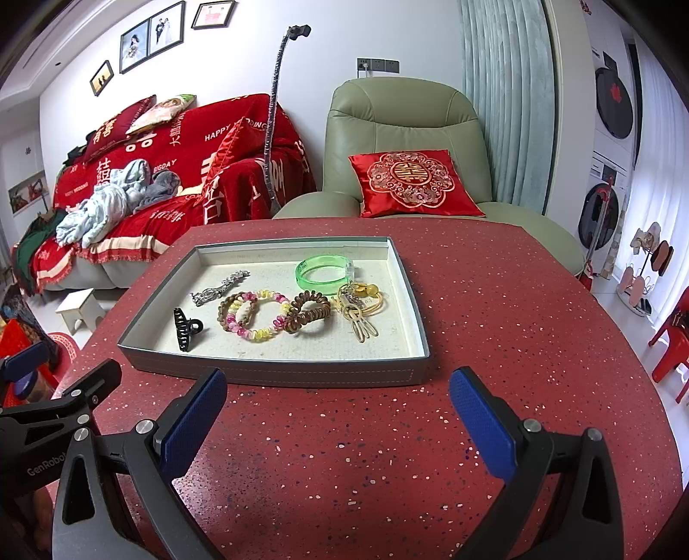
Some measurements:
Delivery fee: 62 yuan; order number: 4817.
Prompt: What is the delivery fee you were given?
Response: 62 yuan

Prompt: The silver rhinestone clip at (221, 290) and the green armchair at (405, 125): distance? I need it in meters. Round it.
Response: The 3D distance between the silver rhinestone clip at (221, 290) and the green armchair at (405, 125) comes to 1.11m.

Prompt: Has the silver rhinestone clip at (221, 290) got more than 0.7m of space between it and the camera? Yes or no?
Response: No.

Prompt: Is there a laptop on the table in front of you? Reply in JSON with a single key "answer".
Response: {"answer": "no"}

Prompt: Identify whichever of point (328, 395) and the red speckled table at (345, 440) lies farther from the camera.
Response: Measured from the camera, the farther of point (328, 395) and the red speckled table at (345, 440) is point (328, 395).

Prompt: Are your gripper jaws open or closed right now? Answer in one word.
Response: Open

Prompt: Which has more distance from the camera: the green armchair at (405, 125) or point (425, 192)?
Response: Depth comparison of point (425, 192) and the green armchair at (405, 125): the farther is the green armchair at (405, 125).

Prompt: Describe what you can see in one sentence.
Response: A shallow tray of bracelets, hair accessories and other small items sits on a speckled red table, with a green armchair, a sofa draped in red and some laundry machines in the room behind.

